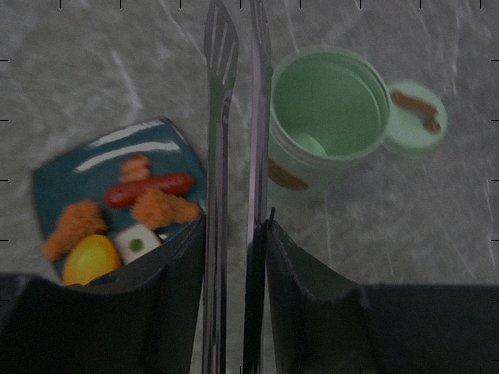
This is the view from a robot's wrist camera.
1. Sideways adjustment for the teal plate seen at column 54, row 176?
21.4 cm to the left.
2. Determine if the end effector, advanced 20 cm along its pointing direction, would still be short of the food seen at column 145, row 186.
No.
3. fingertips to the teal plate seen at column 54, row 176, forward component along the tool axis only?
Approx. 14.4 cm.
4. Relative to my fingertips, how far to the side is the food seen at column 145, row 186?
10.7 cm to the left.
